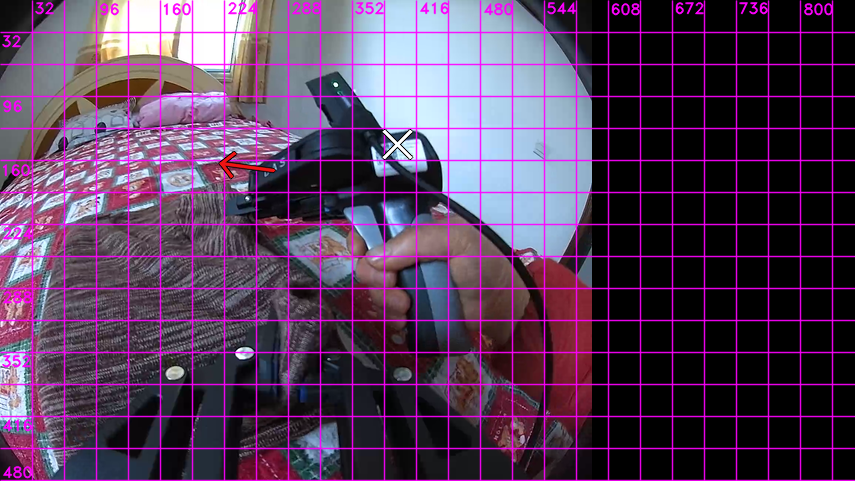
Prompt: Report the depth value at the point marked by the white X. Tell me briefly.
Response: About 10.6 cm from the camera.

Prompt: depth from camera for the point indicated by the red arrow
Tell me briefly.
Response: It's about 45.1 cm away.

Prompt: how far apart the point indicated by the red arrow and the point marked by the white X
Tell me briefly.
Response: Close to 42.4 cm.

